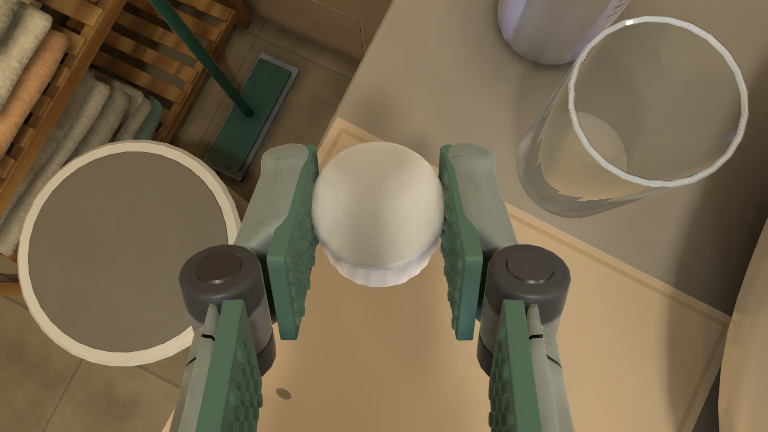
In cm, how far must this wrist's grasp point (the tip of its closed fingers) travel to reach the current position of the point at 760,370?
19.4

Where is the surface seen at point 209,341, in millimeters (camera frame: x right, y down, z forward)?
(-28, 20, 90)

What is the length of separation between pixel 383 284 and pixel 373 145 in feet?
0.123

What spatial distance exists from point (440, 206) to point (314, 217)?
0.098 feet

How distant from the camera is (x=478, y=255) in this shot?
0.106 meters

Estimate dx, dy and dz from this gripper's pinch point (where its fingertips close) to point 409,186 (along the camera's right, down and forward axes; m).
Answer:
(0.008, -0.007, -0.002)

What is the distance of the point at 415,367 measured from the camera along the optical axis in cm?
32.2

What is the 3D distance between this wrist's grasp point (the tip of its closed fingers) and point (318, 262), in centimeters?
20.1

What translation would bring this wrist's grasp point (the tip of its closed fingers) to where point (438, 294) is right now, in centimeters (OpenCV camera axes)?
(3.3, 4.6, 19.2)

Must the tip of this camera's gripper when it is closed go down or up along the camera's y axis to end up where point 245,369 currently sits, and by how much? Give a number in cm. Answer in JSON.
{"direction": "down", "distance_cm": 2.5}

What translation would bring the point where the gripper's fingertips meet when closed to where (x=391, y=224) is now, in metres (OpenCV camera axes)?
(0.003, 0.002, -0.005)

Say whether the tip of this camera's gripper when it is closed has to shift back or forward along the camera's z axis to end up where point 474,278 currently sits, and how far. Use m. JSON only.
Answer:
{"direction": "back", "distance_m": 0.028}

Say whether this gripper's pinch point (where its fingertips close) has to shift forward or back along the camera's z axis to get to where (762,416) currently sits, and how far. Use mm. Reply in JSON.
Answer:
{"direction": "forward", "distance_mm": 87}

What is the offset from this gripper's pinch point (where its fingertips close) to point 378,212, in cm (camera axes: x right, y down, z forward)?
(0.0, -0.1, -0.4)

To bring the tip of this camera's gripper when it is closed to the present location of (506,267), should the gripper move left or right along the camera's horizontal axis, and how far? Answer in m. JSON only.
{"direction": "right", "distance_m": 0.024}

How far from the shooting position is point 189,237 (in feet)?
2.159

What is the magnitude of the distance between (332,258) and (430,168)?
0.034m

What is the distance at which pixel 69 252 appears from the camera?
65.8 centimetres

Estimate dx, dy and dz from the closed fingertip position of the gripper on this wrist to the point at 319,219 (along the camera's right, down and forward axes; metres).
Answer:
(-0.014, 0.001, -0.004)

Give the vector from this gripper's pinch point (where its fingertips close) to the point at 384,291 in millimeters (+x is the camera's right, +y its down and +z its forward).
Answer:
(2, 44, 193)
